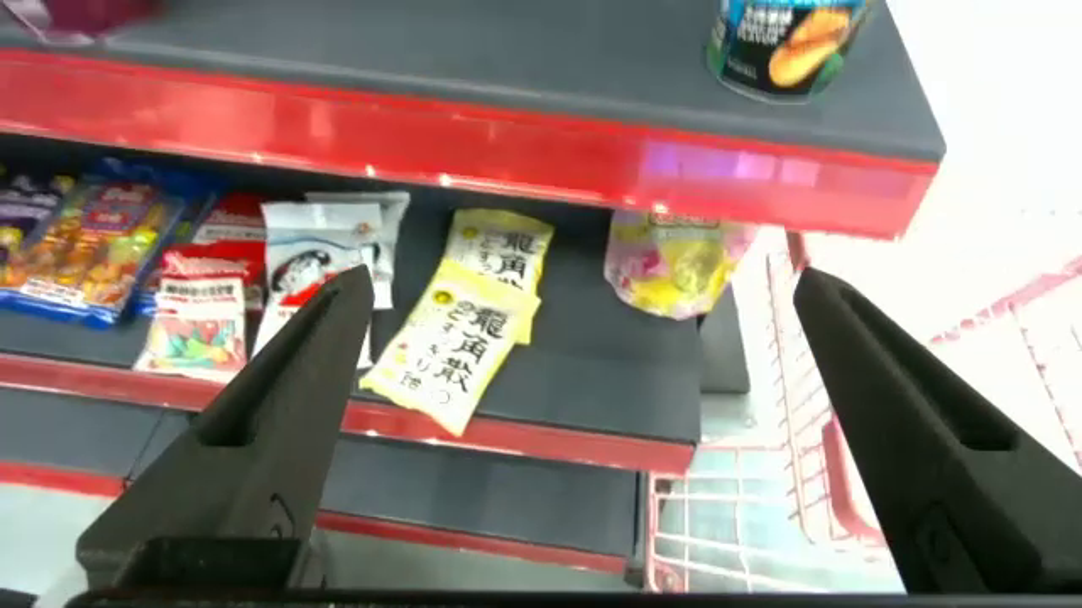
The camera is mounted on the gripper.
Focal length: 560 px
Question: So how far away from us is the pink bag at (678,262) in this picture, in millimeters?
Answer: 615 mm

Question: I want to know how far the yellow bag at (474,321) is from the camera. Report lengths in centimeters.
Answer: 65.4 cm

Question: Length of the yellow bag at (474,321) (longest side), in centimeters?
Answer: 18.1 cm

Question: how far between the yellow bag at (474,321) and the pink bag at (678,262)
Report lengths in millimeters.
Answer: 243 mm

